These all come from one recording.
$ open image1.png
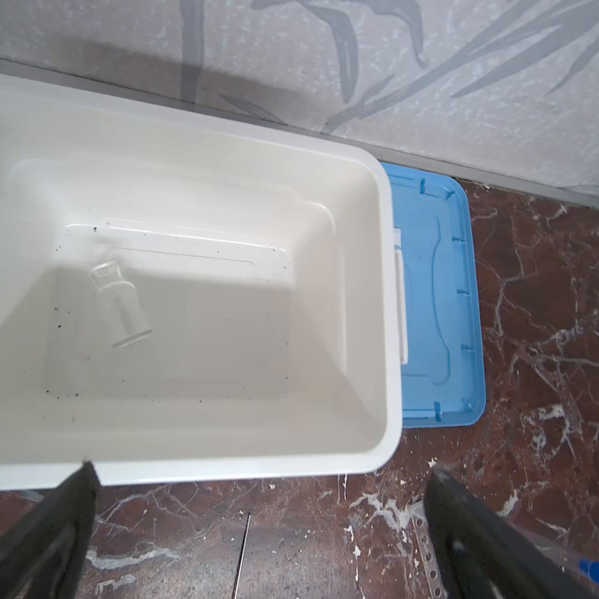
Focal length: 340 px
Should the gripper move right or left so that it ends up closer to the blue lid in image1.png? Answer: right
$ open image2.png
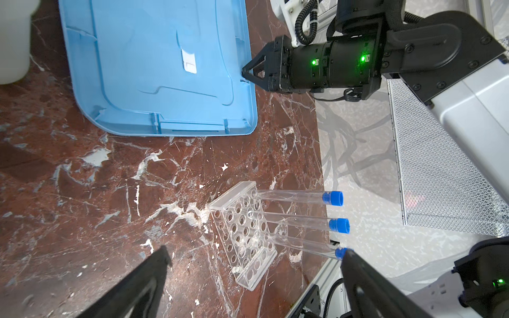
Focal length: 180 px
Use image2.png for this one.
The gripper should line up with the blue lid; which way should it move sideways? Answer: left
